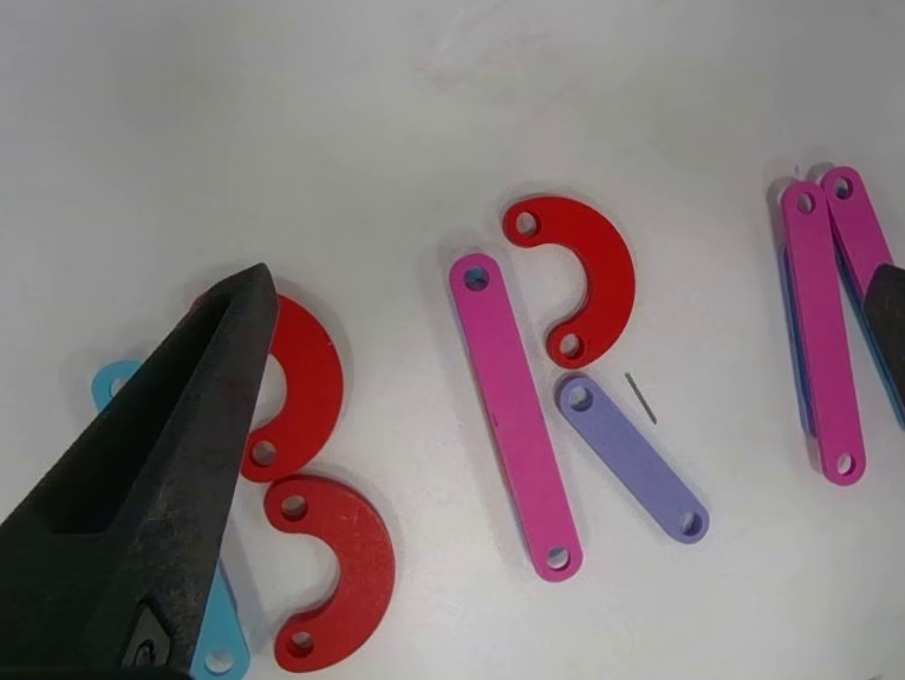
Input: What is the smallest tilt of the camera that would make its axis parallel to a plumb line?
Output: 9°
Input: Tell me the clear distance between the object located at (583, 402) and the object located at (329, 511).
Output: 0.081 m
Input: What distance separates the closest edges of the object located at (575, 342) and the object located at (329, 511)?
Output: 0.089 m
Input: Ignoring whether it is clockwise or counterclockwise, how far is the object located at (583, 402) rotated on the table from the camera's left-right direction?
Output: 48°
